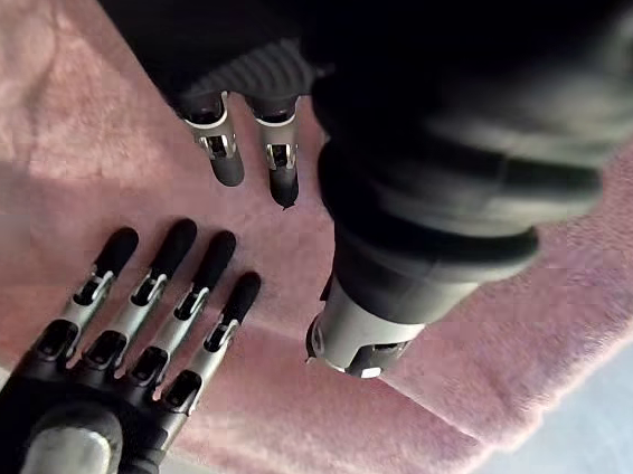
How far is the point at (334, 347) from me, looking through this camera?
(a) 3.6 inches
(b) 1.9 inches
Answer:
a
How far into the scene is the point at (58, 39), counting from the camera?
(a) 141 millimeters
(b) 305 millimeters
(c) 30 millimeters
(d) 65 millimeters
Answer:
a
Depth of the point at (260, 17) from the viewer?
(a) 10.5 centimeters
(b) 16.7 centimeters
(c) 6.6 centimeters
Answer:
c
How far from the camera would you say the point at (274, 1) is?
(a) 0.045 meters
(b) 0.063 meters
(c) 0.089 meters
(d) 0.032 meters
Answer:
b
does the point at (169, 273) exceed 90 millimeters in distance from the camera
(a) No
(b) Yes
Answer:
b
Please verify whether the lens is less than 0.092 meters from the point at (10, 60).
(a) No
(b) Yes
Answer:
a
